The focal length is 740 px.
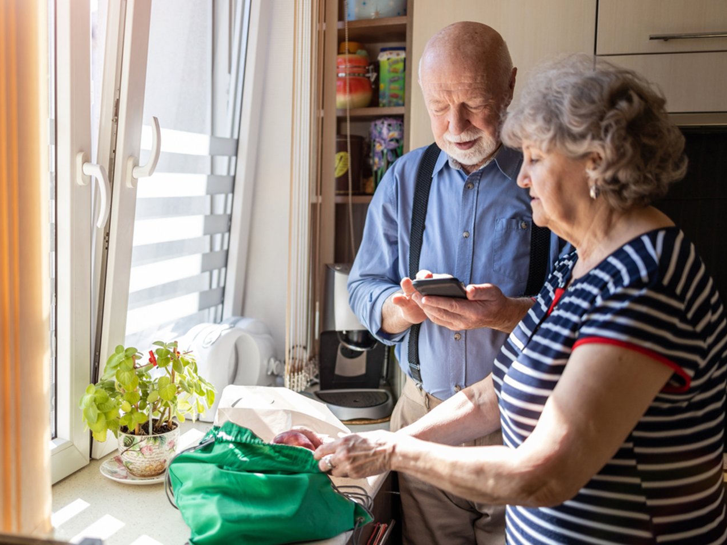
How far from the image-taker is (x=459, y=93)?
5.02 ft

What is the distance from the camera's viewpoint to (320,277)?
7.94ft

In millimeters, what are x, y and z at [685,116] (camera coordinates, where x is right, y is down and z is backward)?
(811, -394, -1887)

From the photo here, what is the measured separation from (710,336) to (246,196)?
5.70 ft

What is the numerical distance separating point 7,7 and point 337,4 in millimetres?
1438

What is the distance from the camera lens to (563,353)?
1015mm

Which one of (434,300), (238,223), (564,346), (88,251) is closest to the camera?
(564,346)

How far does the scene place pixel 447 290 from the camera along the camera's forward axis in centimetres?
137

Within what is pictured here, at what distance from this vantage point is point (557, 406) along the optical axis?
36.5 inches

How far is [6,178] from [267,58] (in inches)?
60.0

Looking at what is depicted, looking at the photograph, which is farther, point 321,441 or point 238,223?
point 238,223

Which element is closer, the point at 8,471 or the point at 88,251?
the point at 8,471

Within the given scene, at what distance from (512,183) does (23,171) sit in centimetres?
98

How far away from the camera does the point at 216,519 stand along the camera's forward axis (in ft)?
4.06

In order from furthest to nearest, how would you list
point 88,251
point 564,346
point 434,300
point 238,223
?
point 238,223 > point 88,251 > point 434,300 > point 564,346

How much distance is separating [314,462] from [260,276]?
4.40ft

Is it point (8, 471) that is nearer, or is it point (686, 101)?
point (8, 471)

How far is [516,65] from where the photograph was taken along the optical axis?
1940mm

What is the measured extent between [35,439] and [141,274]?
91 cm

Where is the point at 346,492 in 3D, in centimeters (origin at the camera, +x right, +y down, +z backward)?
(-3, 41, -140)

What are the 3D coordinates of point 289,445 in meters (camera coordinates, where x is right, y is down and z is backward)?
(-0.13, 0.31, -1.31)

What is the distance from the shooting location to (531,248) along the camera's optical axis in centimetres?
158

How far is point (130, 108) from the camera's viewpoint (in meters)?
1.70
